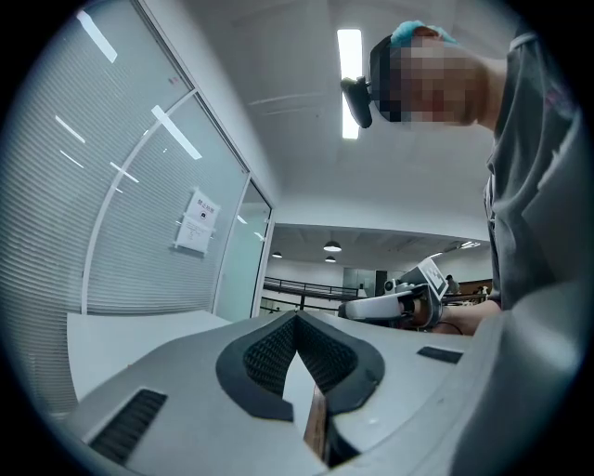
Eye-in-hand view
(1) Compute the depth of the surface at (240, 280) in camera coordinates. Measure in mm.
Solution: 1818
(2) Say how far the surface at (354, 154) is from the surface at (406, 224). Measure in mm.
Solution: 1675
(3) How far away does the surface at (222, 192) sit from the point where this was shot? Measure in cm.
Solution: 125.5
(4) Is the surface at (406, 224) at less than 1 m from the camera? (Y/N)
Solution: N.
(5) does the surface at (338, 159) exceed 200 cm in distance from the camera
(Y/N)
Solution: Y.
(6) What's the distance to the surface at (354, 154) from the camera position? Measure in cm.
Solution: 246.4
